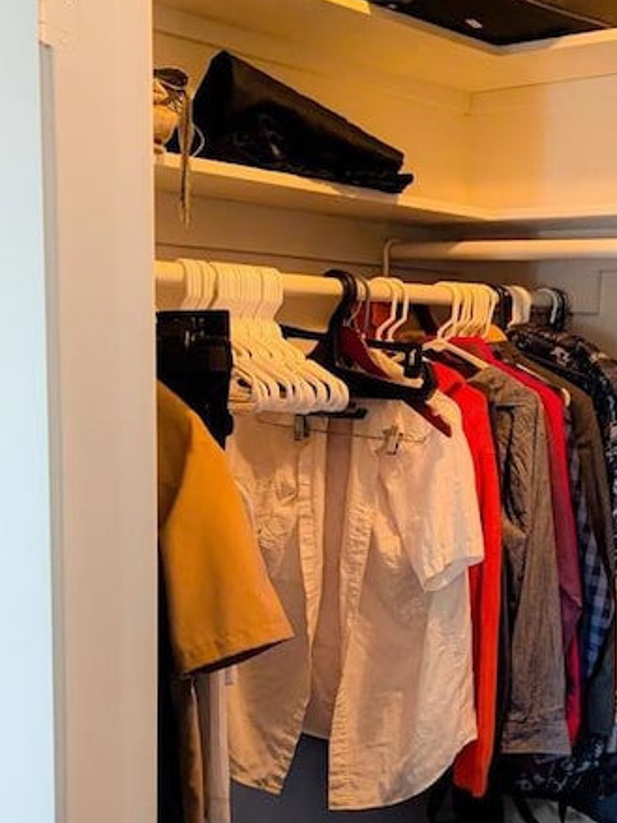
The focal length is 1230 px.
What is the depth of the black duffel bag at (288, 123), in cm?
197.0
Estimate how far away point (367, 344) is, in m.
2.117
